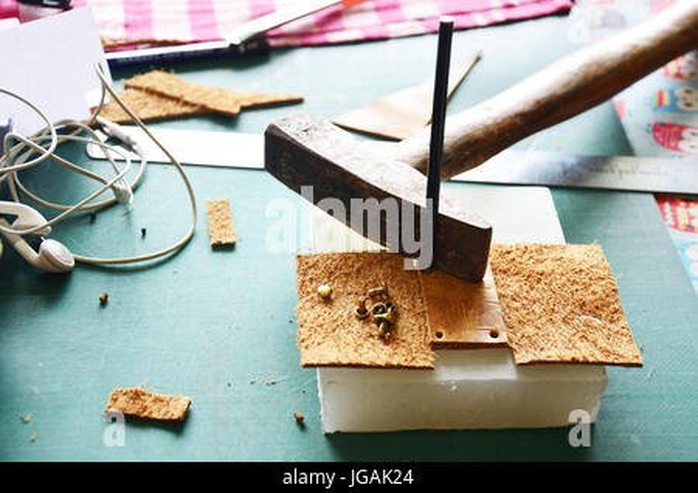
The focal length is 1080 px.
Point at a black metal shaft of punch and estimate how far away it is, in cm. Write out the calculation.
Position in the image: (439, 121)
Endpoints: (433, 248), (445, 16)
Apparent size = √((445 - 433)² + (248 - 16)²) = 232 px
Actual size ≈ 9.3 cm
Distance from the camera = focal length × actual size / apparent size = 1080 × 9.3 / 232 = 43.3 cm
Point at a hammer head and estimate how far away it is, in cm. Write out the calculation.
Position in the image: (374, 194)
Endpoints: (267, 129), (486, 261)
Apparent size = √((486 - 267)² + (261 - 129)²) = 256 px
Actual size ≈ 11.6 cm
Distance from the camera = focal length × actual size / apparent size = 1080 × 11.6 / 256 = 48.9 cm
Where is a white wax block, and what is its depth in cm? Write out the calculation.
Position in the image: (461, 369)
Endpoints: (324, 431), (563, 242)
Apparent size = √((563 - 324)² + (431 - 242)²) = 305 px
Actual size ≈ 13.5 cm
Distance from the camera = focal length × actual size / apparent size = 1080 × 13.5 / 305 = 47.8 cm
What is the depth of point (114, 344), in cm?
52.4
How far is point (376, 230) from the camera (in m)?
0.496
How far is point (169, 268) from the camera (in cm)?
56.4
